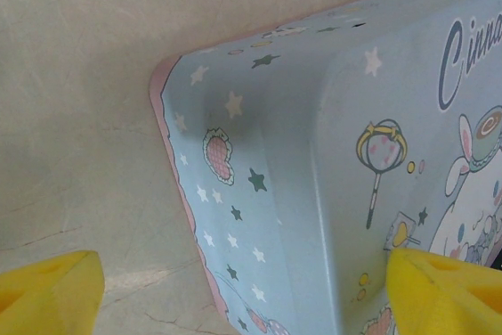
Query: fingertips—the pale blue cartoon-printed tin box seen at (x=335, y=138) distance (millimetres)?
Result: 47 millimetres
